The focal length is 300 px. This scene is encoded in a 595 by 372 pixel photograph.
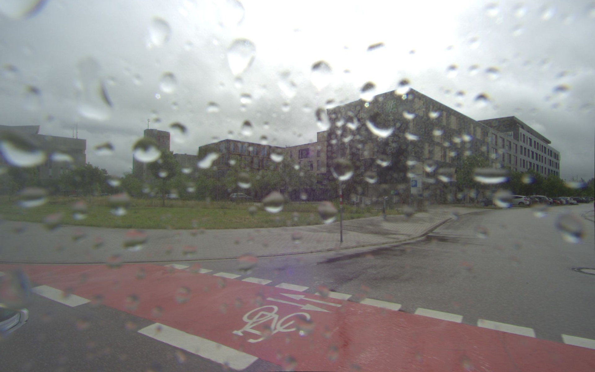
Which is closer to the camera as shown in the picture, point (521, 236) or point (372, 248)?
point (372, 248)

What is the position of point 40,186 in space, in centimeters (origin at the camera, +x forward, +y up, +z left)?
(7313, 129, 6192)

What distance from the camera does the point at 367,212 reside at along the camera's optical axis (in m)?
23.4

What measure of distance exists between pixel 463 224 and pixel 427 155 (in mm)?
34260

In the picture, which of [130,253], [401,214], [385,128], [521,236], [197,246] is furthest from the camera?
[385,128]

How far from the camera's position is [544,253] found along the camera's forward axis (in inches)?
312

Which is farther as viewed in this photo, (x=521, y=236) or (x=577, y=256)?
(x=521, y=236)

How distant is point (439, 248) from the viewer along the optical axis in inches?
333

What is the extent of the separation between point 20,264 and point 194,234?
4.48 m

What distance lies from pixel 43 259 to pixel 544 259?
11302 mm

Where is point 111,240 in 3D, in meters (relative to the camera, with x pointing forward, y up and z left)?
(8.91, -1.38, 5.47)

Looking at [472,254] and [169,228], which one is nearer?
[472,254]

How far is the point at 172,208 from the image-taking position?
85.8 ft

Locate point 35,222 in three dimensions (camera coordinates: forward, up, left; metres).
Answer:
(13.61, -1.32, 11.75)

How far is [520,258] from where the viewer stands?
698cm

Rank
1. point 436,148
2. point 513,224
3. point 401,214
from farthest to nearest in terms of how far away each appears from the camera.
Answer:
point 436,148 > point 401,214 > point 513,224

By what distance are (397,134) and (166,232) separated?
39927 millimetres

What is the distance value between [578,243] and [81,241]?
597 inches

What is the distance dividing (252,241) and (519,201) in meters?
45.5

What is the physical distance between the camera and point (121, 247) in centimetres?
813

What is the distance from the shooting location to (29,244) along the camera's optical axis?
827cm

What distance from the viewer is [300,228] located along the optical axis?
511 inches

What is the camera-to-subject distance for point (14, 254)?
23.8ft
